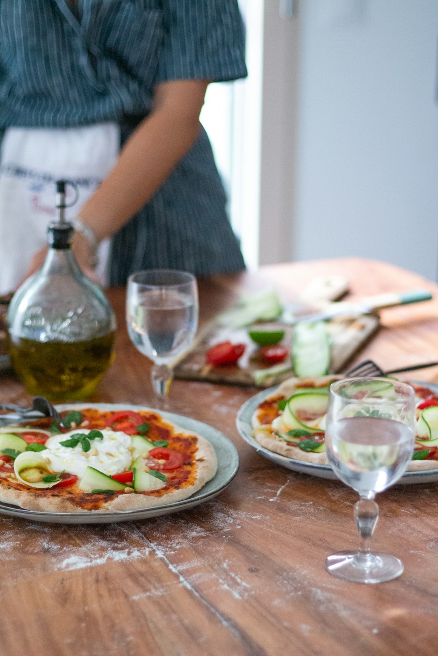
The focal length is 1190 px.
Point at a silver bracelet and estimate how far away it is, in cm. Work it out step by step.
Position in the image: (88, 237)
Endpoints: (77, 216), (98, 262)
Size in pixels = sqrt((98 - 77)^2 + (262 - 216)^2) = 51 px
True size ≈ 6.5 cm
Depth = focal length * true size / size in pixels = 1190 * 6.5 / 51 = 151.7 cm
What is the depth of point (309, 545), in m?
1.004
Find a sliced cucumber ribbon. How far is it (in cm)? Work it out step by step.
Position in the image: (33, 469)
Endpoints: (16, 456), (55, 485)
Size in pixels = sqrt((55 - 16)^2 + (485 - 456)^2) = 49 px
True size ≈ 4.3 cm
Depth = focal length * true size / size in pixels = 1190 * 4.3 / 49 = 104.4 cm
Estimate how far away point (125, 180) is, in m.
1.592
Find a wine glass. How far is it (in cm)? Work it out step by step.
Position in the image: (369, 462)
Endpoints: (363, 582), (373, 378)
Size in pixels = sqrt((373 - 363)^2 + (582 - 378)^2) = 204 px
True size ≈ 16.3 cm
Depth = focal length * true size / size in pixels = 1190 * 16.3 / 204 = 95.1 cm
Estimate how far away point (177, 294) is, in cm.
125.9
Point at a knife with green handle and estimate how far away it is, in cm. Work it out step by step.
Position in the image: (359, 306)
Endpoints: (277, 321), (431, 294)
Size in pixels = sqrt((431 - 277)^2 + (321 - 294)^2) = 156 px
True size ≈ 21.0 cm
Depth = focal length * true size / size in pixels = 1190 * 21.0 / 156 = 160.2 cm
